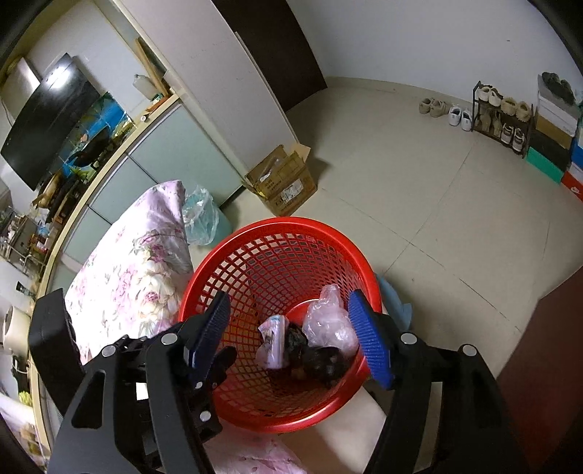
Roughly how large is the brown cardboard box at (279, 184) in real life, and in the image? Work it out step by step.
Actual size ≈ 29.3 cm
Edges: (262, 201), (307, 158)
Size in the image = √((307 - 262)² + (201 - 158)²) = 62 px
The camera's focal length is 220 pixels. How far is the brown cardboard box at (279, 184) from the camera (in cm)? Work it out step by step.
Depth = focal length · actual size / size in the image = 220 · 29.3 / 62 = 104.0 cm
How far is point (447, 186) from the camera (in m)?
0.841
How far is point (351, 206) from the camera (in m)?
1.015
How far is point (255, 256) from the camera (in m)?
0.263
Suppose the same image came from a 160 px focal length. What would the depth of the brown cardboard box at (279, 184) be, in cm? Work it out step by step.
Depth = focal length · actual size / size in the image = 160 · 29.3 / 62 = 75.6 cm
